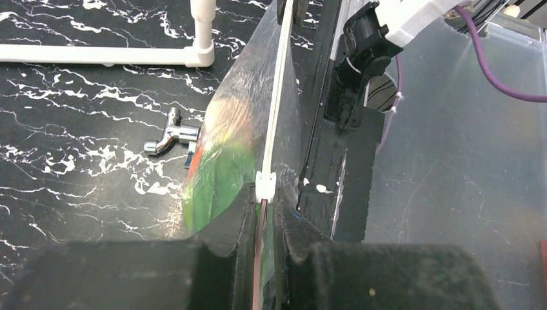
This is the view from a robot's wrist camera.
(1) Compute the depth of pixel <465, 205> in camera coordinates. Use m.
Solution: approx. 0.503 meters
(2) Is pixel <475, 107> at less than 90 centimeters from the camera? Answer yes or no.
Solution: yes
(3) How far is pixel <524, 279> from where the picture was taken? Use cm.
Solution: approx. 47.9 centimeters
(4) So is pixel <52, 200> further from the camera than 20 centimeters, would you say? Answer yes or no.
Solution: yes
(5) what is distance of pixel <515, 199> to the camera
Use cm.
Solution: approx. 52.5 centimeters
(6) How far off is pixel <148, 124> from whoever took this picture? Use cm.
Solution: approx. 45.0 centimeters
